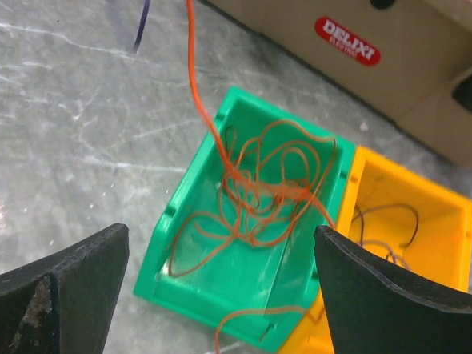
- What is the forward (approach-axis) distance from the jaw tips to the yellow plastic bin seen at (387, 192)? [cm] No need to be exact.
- ~12cm
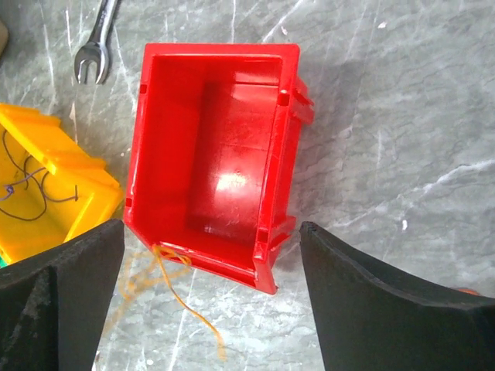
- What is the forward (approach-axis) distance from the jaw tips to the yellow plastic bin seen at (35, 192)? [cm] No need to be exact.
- ~18cm
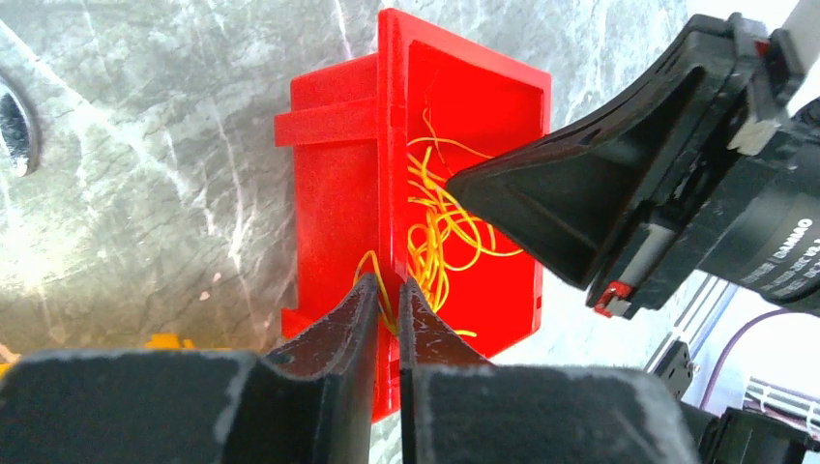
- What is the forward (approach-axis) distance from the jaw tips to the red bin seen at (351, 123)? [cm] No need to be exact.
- ~5cm
